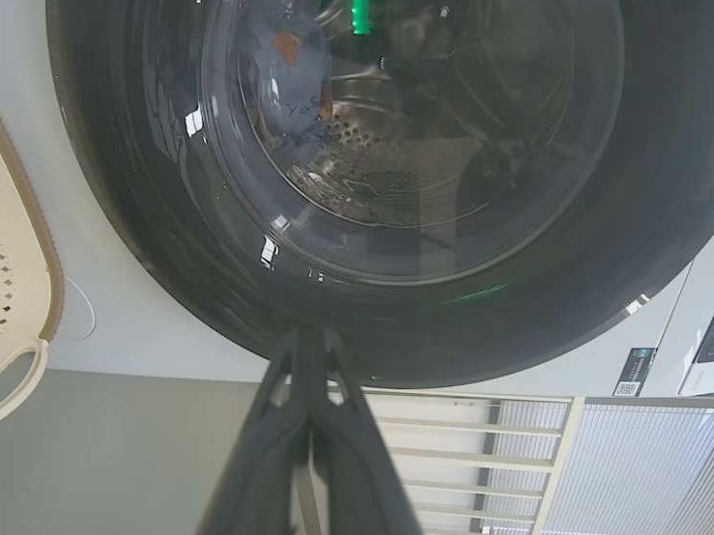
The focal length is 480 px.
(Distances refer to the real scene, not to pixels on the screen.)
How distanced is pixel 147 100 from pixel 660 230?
363 mm

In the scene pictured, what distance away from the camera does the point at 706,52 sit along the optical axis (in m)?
0.269

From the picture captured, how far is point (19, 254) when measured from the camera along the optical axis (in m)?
0.400

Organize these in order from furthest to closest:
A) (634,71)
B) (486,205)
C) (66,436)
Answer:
(66,436)
(486,205)
(634,71)

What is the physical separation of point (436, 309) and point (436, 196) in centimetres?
9.3

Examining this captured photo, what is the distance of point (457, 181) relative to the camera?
375 mm

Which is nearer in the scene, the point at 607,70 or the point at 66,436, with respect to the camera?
the point at 607,70

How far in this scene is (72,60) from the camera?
294 millimetres

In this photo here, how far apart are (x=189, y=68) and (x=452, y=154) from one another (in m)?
0.206

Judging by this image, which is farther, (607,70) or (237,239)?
(237,239)

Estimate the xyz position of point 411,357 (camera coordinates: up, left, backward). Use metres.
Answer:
(-0.078, -0.046, -0.401)

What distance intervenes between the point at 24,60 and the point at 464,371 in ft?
1.406

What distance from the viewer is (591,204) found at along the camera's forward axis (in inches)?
13.45

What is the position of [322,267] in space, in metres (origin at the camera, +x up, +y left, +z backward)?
(-0.002, 0.030, -0.398)

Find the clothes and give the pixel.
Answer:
(289, 95)

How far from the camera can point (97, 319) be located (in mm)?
476

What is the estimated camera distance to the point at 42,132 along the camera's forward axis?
14.34 inches

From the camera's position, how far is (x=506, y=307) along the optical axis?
384 mm
